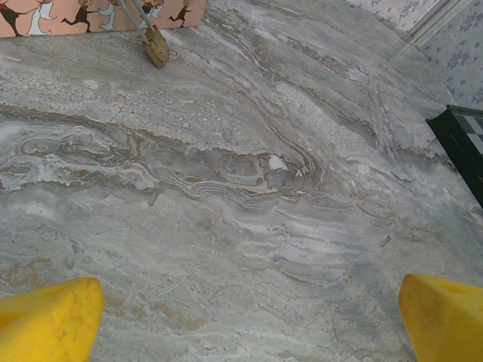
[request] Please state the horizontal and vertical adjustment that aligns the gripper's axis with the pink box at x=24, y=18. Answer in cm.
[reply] Shift 16.3 cm to the left and 8.4 cm up.
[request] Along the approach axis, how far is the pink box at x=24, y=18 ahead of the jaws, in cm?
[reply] Something like 17.4 cm.
